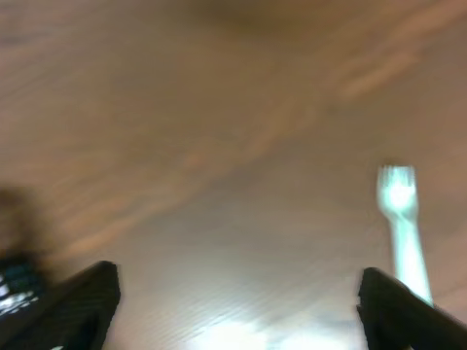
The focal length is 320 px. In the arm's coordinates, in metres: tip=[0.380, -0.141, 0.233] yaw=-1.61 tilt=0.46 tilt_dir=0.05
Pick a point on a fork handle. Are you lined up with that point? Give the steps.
Fork handle: at (411, 271)
Where the gripper would land: (247, 212)
Offset right in the image: about 0.171 m
Offset up in the image: about -0.060 m
Image right, in the arm's axes = (cos(yaw), sin(yaw)) = (cos(-1.61), sin(-1.61)) = (-0.039, -0.999)
Image up, in the arm's axes = (-sin(yaw), cos(yaw)) = (0.999, -0.039)
Move = offset right * image right + offset up * image up = 0.171 * (-0.039, -0.999) + (-0.060) * (0.999, -0.039) = (-0.067, -0.168) m
Goal = tip + move = (0.380, -0.141) + (-0.067, -0.168) = (0.313, -0.309) m
Length of the move = sqrt((-0.067)^2 + (-0.168)^2) = 0.181 m
Lined up (within 0.02 m)? 0.181 >= 0.02, so no
